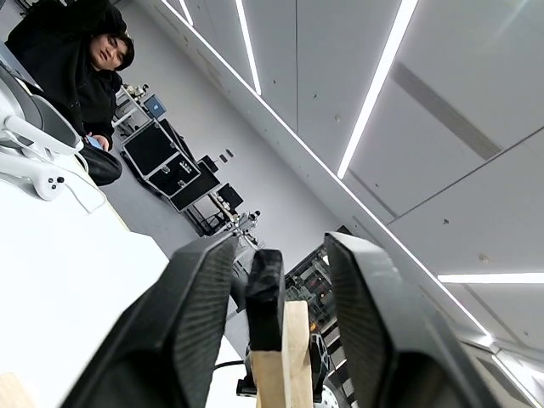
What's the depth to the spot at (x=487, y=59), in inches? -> About 61.3in.
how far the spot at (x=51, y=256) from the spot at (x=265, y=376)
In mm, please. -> About 457mm.
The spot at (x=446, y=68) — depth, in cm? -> About 178.1cm.
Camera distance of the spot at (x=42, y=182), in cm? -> About 46.0cm.
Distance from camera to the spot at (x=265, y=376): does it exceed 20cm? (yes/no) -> No.
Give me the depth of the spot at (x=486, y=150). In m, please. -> About 1.962m.
